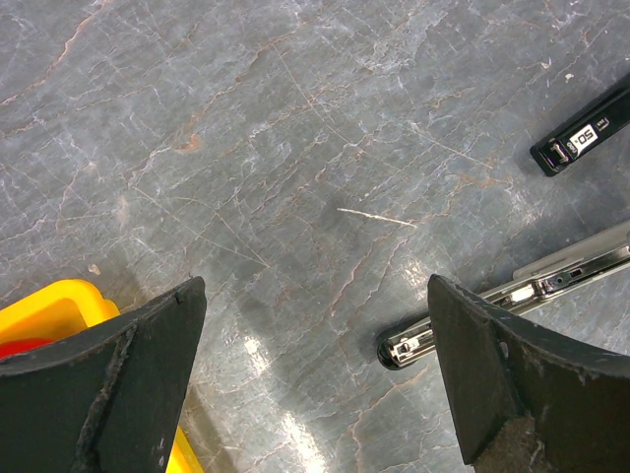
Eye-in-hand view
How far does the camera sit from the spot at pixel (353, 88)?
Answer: The photo places the spot at pixel (353, 88) at a depth of 33.9 centimeters.
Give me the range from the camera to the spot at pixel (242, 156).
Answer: From where the picture was taken, the spot at pixel (242, 156) is about 32.3 centimeters away.
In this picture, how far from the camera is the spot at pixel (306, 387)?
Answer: The spot at pixel (306, 387) appears at a camera distance of 30.5 centimeters.
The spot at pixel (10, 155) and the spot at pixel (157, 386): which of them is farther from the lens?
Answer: Comparing the spot at pixel (157, 386) and the spot at pixel (10, 155), the more distant object is the spot at pixel (10, 155).
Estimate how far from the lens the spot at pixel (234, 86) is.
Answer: The photo places the spot at pixel (234, 86) at a depth of 33.0 centimeters.
